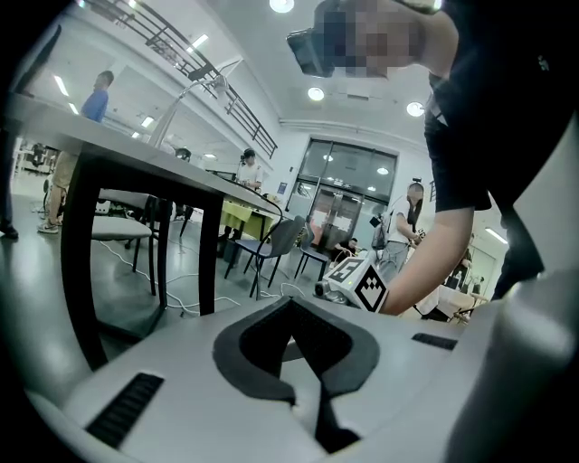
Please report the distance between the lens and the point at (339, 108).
382.1 centimetres
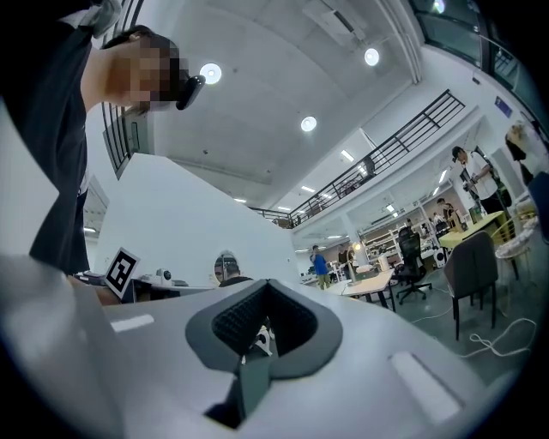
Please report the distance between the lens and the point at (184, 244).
189.5 centimetres
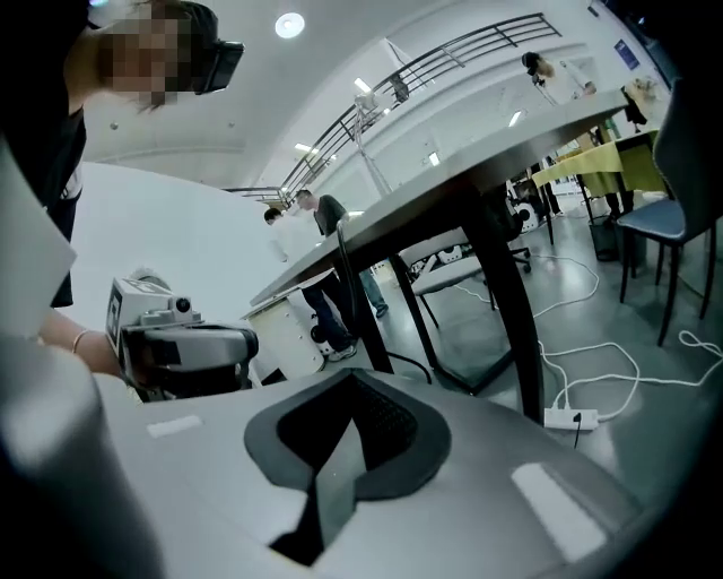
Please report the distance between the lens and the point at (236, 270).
168.3 centimetres
